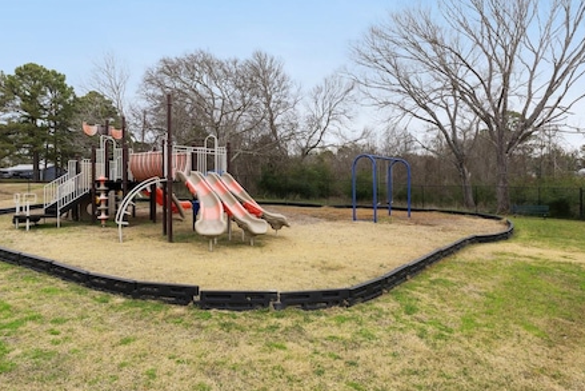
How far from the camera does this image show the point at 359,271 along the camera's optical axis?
20.5ft

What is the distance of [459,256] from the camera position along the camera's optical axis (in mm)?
7942

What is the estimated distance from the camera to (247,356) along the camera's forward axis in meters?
3.33

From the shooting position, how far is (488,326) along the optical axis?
425cm

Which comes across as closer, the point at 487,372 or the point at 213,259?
the point at 487,372

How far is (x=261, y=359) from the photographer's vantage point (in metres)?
3.29

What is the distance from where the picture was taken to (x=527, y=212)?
16748 millimetres

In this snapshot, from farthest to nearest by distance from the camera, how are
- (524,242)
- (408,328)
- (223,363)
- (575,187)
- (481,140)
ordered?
(481,140) → (575,187) → (524,242) → (408,328) → (223,363)

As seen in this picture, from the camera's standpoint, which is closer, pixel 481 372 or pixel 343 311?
pixel 481 372

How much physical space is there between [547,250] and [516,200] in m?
9.59

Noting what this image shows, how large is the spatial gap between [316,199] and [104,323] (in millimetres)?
19685

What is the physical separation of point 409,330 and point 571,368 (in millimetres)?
1304

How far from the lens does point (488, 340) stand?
387cm

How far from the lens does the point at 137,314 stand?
14.0ft

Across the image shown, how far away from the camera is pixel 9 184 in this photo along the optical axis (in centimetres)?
2860

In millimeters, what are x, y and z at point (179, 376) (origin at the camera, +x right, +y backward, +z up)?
(-873, -2960, -1387)

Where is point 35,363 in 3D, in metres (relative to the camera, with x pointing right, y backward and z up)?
(-2.10, -3.08, -1.37)

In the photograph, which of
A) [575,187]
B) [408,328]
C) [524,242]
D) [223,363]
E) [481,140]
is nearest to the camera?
[223,363]

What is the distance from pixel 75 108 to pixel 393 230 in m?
30.2

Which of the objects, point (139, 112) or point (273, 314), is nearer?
point (273, 314)

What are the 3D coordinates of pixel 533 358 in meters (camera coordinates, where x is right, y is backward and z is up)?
(2.09, -3.54, -1.42)

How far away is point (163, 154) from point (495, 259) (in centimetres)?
819

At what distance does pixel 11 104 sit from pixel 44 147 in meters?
4.24
